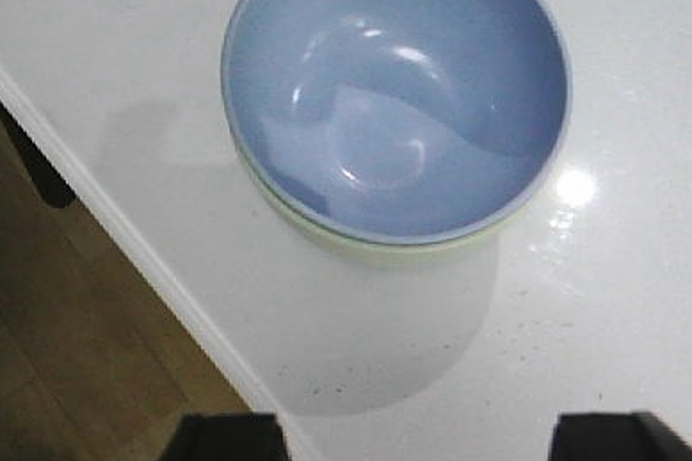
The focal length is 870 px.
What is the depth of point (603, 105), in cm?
42.5
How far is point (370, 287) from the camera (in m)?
0.374
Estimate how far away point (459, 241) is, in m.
0.322
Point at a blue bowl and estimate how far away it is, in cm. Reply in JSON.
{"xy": [394, 64], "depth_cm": 38.9}
